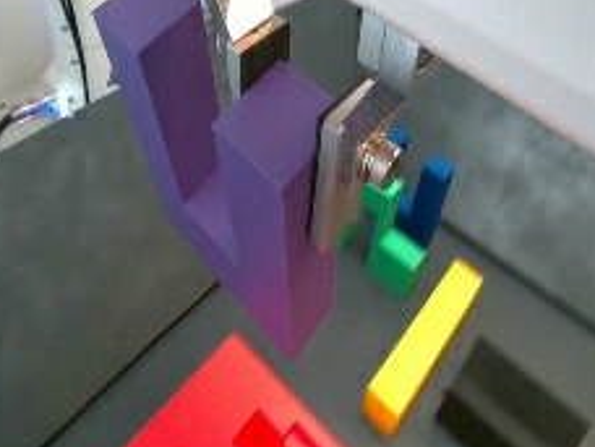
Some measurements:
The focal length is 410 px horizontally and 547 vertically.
Based on the photo, the length of the yellow bar is estimated at 20.6 cm.
Along the camera's viewing axis, the yellow bar is 41.7 cm out.
